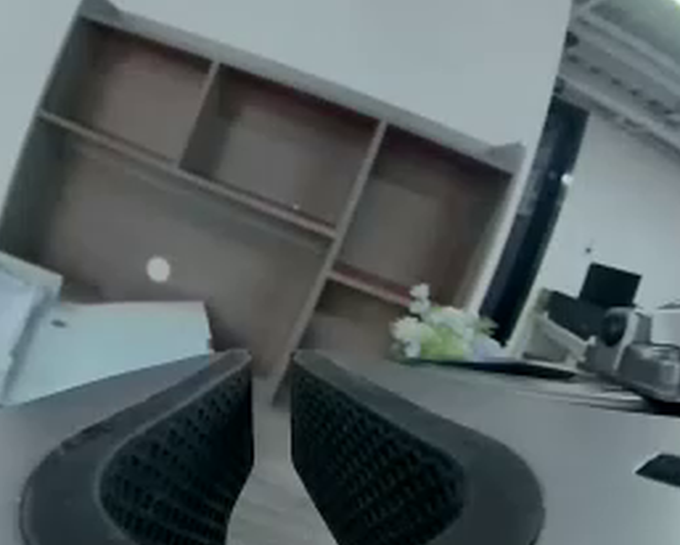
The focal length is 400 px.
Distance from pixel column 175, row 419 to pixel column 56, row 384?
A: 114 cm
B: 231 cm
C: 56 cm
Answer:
C
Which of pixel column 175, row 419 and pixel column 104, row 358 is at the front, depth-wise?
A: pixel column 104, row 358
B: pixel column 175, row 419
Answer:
B
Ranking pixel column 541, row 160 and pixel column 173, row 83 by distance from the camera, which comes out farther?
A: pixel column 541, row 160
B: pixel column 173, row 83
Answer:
A
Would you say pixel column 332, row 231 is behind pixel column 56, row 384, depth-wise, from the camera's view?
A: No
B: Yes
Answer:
B
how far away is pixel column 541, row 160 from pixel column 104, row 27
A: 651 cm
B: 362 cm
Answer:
B
